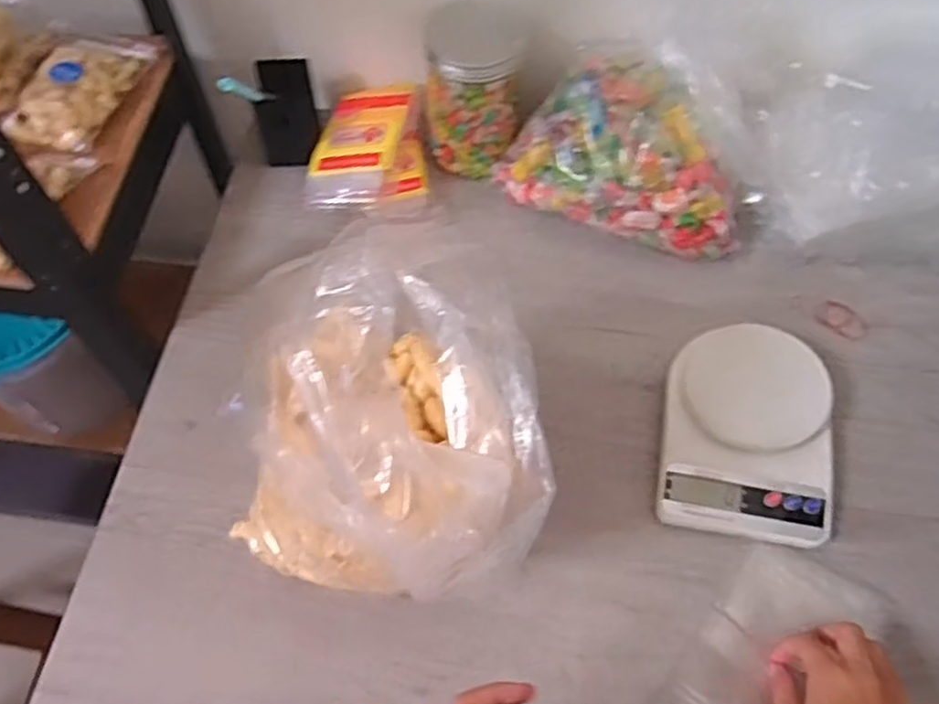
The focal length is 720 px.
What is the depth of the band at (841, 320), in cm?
63.9
